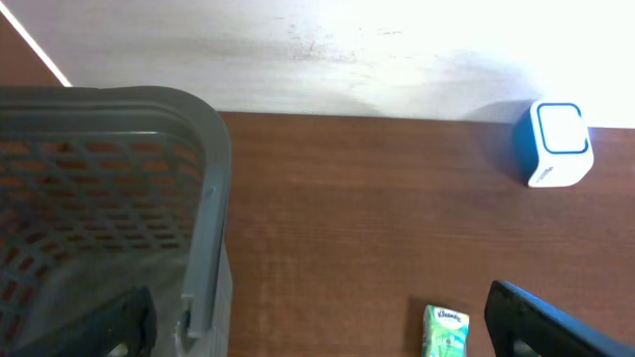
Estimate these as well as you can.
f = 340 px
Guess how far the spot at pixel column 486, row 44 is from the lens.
491 mm

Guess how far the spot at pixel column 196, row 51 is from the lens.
523 mm

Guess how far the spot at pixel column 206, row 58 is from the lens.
535 mm

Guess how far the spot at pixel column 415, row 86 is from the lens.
564 mm

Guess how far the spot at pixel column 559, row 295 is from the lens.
458 mm

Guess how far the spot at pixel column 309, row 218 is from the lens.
513 mm

